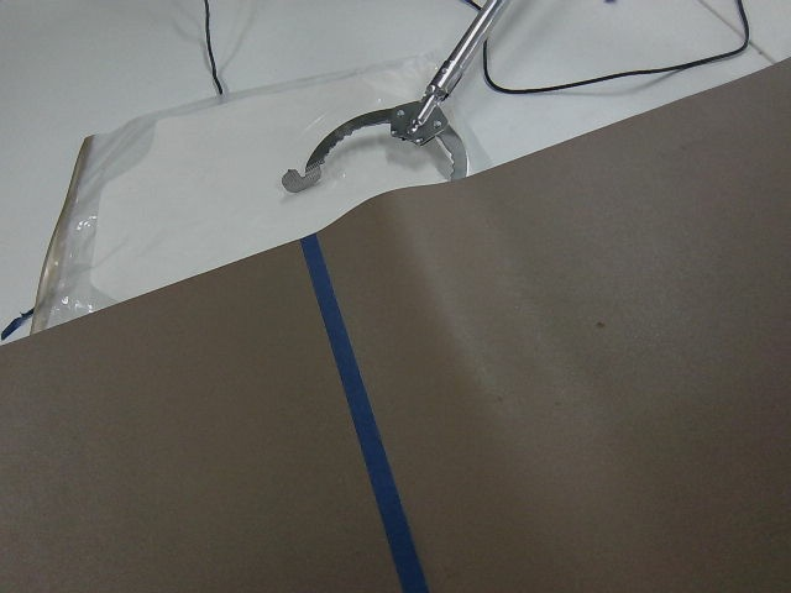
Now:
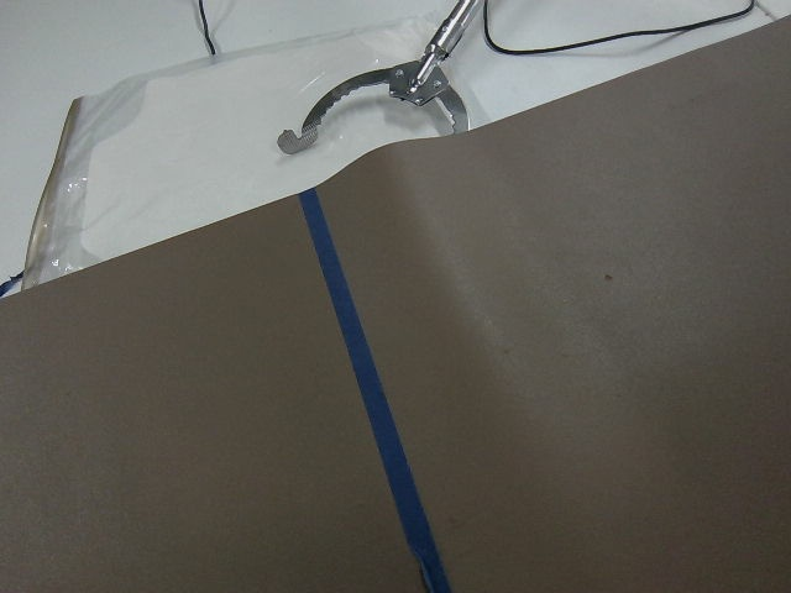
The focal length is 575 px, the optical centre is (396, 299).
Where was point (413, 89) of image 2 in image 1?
[414, 129]
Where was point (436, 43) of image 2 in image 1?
[437, 84]
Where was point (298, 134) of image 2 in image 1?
[302, 173]
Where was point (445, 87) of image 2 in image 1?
[445, 127]
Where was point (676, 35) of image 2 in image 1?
[671, 74]
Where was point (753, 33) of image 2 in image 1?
[742, 81]
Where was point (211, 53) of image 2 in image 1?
[219, 93]
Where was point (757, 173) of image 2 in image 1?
[745, 221]
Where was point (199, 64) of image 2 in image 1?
[207, 104]
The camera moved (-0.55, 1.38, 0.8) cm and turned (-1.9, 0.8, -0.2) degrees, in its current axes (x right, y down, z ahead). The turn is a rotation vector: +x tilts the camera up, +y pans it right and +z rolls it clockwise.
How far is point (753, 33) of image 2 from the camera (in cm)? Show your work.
In image 1: (742, 81)
Lens distortion: small
With the camera's turn undone = (742, 81) rotated by (1.9, -0.8, 0.2) degrees = (736, 62)
Parallax in y = 62 - 33 = 29 px
Pixels from centre = 62 - 299 = -237 px
Depth = (focal length × move down - pixels from centre × move ahead) / parallax = (575 × 1.38 - (-237) × 0.8) / 29 = (793.5 - (-189.6)) / 29 = 983.1 / 29 = 33.9 cm
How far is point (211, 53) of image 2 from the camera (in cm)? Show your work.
In image 1: (219, 93)
Lens distortion: small
With the camera's turn undone = (219, 93) rotated by (1.9, -0.8, 0.2) degrees = (209, 70)
Parallax in y = 70 - 53 = 17 px
Pixels from centre = 70 - 299 = -229 px
Depth = (focal length × move down - pixels from centre × move ahead) / parallax = (575 × 1.38 - (-229) × 0.8) / 17 = (793.5 - (-183.2)) / 17 = 976.7 / 17 = 57.5 cm
